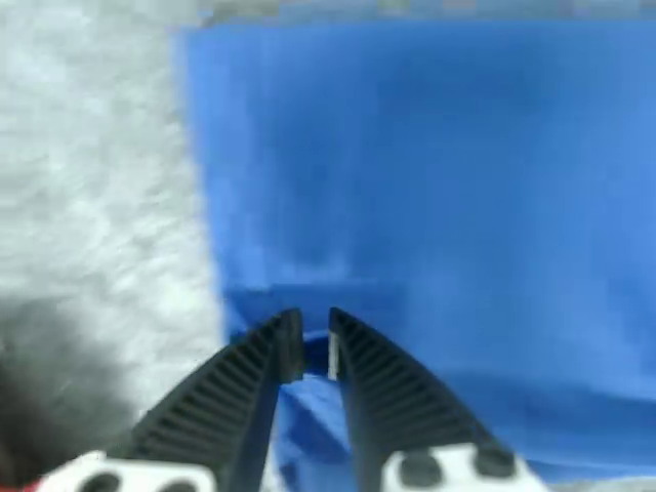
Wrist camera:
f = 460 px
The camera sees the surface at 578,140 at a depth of 13 centimeters.
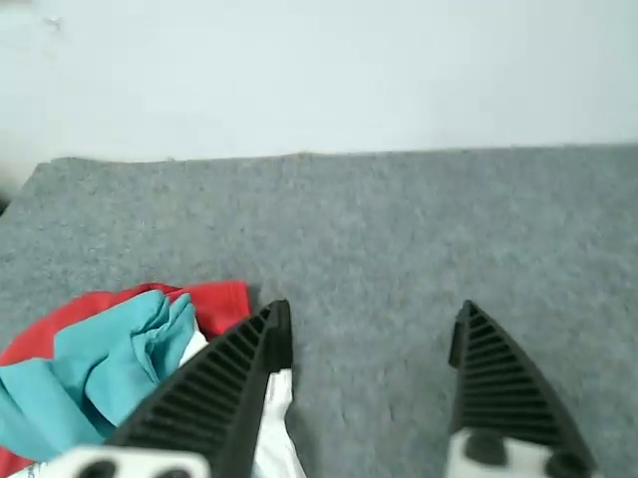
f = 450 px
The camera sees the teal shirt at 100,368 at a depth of 31 centimeters.
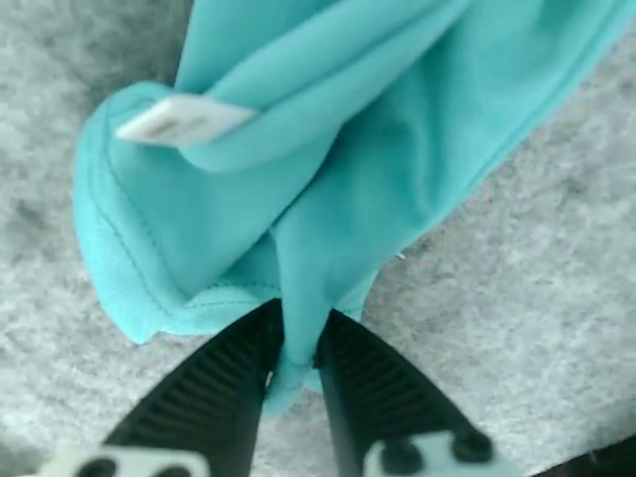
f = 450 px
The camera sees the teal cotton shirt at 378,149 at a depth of 11 centimeters.
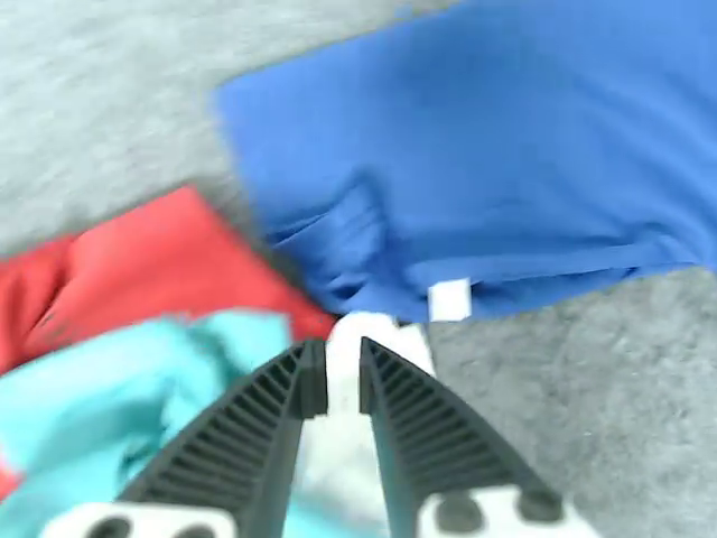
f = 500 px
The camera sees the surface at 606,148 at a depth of 23 centimeters.
